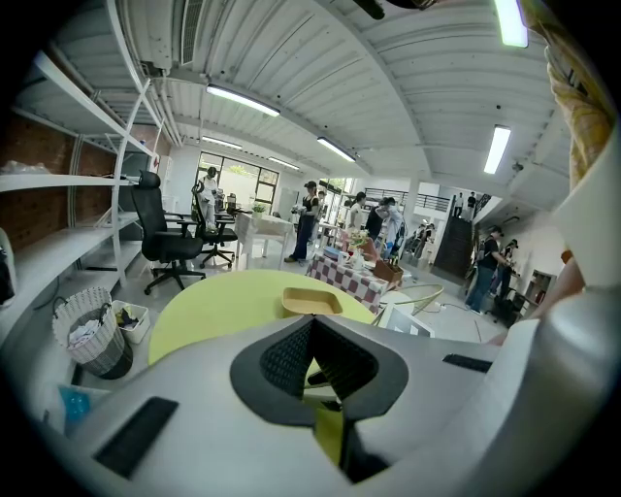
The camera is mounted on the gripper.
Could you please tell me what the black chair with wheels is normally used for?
Sitting on, usually at a desk
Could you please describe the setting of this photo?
A large indoor workspace with several people
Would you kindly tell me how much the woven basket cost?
I can't tell its price from the photo.
Compute the depth of the point at (220, 316) in camera coordinates.
Approximately 0.30 m.
Tell me which of the tray seen at (310, 304) and the point at (389, 172) sits nearer to the lens.
The tray seen at (310, 304).
Can you see whether the point at (284, 230) or the table seen at (214, 306) is farther from the camera?
The point at (284, 230).
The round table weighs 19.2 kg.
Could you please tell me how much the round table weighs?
The round table weighs 19.2 kg.
